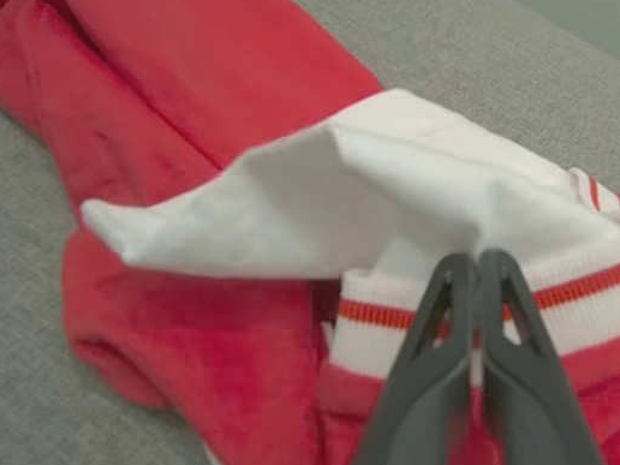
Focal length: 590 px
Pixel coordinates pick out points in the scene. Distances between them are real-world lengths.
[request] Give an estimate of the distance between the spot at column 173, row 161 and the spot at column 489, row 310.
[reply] Somewhere around 106 millimeters.
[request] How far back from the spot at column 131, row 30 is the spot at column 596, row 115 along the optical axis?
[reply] That's about 70 millimeters.
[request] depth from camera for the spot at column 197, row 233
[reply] The depth is 118 millimeters.
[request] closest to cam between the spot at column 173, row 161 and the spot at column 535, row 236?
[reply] The spot at column 535, row 236 is nearer the lens.
